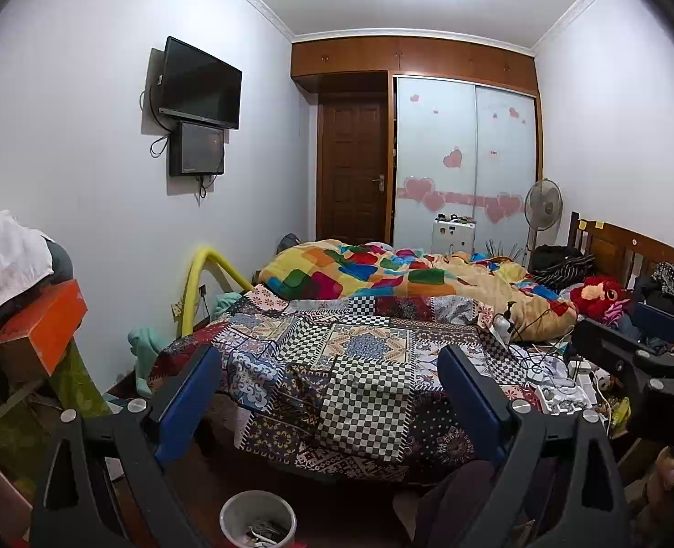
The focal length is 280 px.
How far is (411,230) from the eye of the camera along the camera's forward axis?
255.2 cm

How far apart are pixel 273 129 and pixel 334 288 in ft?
5.927

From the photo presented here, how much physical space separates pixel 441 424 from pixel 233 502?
0.544 meters

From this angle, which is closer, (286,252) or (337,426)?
(337,426)

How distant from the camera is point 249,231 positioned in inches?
81.61

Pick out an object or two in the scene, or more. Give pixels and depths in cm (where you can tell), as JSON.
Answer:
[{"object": "coloured duvet", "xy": [397, 277]}, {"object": "pump bottle", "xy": [504, 323], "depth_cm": 79.6}, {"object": "white plastic bin", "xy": [258, 524]}, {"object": "orange box", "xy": [47, 328]}]

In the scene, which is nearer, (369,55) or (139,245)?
(139,245)

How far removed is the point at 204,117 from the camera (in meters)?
1.229

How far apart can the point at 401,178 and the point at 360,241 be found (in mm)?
1078

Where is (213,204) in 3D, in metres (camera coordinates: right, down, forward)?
(-0.775, -0.439, 1.601)

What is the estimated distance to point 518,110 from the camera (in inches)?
77.59

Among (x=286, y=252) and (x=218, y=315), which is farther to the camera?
(x=286, y=252)

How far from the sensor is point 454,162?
2292 millimetres

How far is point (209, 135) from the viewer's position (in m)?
1.323

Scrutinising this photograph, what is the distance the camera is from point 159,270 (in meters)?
1.215

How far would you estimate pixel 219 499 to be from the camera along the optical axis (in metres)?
0.620

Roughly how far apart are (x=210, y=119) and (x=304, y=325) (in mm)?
1271

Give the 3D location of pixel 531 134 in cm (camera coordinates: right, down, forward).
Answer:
(193.6, -136.3, 201.1)
